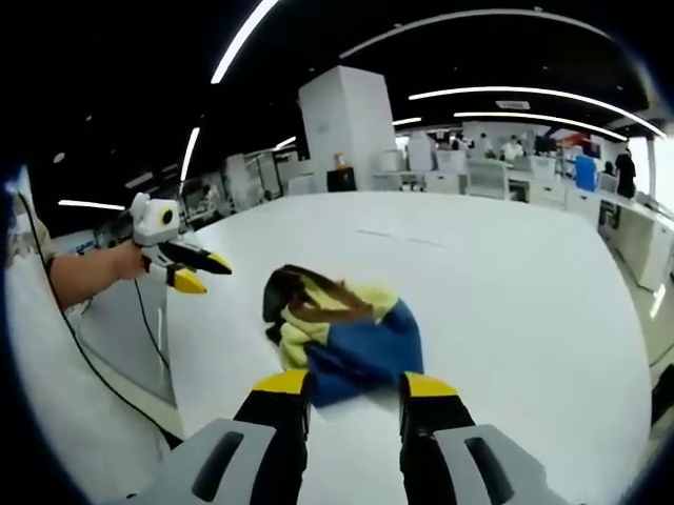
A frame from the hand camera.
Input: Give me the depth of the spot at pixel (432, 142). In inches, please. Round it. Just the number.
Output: 86
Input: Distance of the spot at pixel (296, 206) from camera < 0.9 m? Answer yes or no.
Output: no
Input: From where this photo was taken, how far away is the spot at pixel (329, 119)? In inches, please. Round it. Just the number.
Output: 111
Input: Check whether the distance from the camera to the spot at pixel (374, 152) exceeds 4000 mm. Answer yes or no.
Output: no
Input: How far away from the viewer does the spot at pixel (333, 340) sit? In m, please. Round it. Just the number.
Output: 0.22
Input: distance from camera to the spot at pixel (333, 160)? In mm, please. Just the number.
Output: 3104
